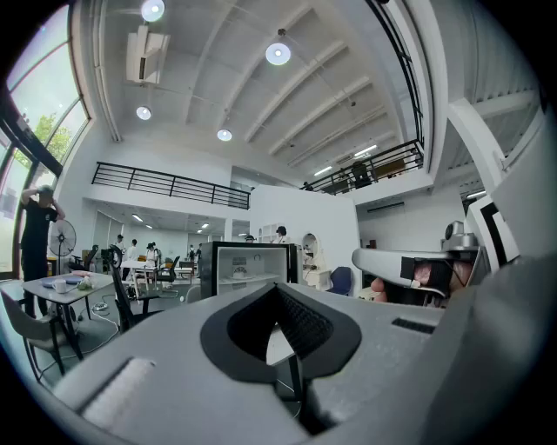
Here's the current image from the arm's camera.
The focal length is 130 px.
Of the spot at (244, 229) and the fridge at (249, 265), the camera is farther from the spot at (244, 229).
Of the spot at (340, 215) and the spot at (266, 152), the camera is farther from the spot at (266, 152).
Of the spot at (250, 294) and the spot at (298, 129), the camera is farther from the spot at (298, 129).
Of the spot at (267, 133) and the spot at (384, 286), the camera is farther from the spot at (267, 133).
